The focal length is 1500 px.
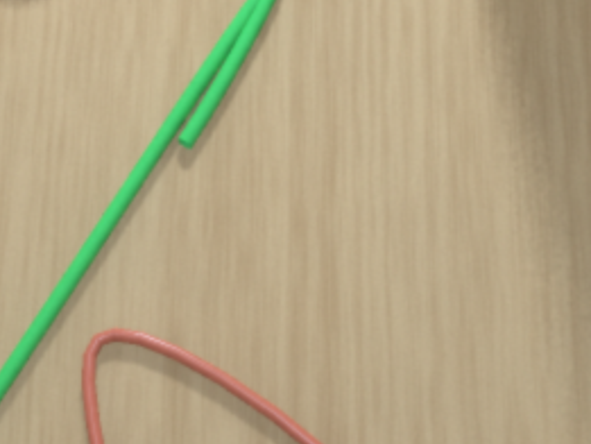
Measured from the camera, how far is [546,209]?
0.572 m

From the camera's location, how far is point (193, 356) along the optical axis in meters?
0.548

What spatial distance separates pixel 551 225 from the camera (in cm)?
56.9

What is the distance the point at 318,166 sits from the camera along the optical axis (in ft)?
1.912

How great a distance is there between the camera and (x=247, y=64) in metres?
0.602
